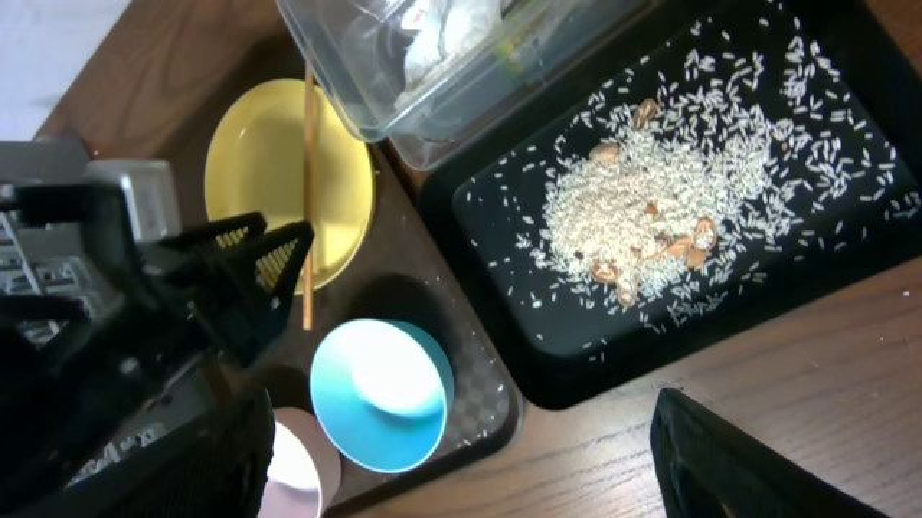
viewer distance to the plate seen at column 254, row 167 (metres): 0.435
the light blue bowl seen at column 382, row 351 span across (metres): 0.116
